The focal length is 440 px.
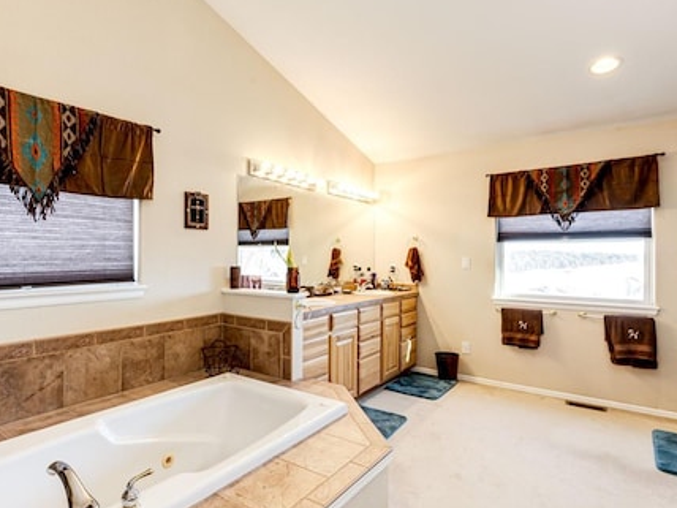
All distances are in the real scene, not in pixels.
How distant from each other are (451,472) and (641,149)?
2.97 m

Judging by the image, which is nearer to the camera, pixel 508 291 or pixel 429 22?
pixel 429 22

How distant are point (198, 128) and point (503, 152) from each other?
287 cm

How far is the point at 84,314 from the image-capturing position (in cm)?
221

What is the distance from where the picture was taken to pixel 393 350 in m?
4.17

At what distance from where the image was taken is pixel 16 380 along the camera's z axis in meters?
1.93

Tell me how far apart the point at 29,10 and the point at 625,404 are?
4869 millimetres

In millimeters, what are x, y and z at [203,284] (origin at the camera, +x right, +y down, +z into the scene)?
(-925, 206, 2888)

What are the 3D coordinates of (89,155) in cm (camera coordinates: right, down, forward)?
(-130, -51, 217)

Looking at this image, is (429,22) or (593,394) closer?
(429,22)

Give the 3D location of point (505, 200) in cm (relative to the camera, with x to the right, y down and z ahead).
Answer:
(151, -49, 422)

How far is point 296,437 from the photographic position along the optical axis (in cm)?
187

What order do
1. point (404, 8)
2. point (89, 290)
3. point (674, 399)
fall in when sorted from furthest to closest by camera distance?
point (674, 399)
point (404, 8)
point (89, 290)

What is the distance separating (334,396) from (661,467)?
81.4 inches

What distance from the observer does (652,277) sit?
3761 mm

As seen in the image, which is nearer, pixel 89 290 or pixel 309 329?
pixel 89 290

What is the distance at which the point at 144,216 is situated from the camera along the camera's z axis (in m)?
2.52

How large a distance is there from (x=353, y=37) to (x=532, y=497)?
2984mm

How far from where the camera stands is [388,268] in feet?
16.1

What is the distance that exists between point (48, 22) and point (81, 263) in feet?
3.95

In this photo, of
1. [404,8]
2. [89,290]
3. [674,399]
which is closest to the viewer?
[89,290]

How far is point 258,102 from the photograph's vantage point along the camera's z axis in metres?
3.31

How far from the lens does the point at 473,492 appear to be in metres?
2.48
